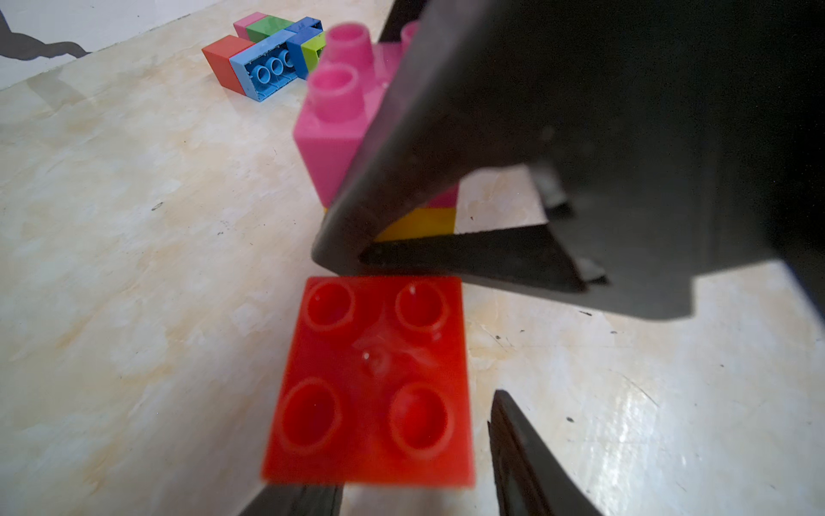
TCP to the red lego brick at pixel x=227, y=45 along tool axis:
251 millimeters.
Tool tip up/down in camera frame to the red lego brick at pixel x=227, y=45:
Up.
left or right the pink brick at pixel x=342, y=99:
Left.
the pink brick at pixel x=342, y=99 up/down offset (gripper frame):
Up 87 millimeters.
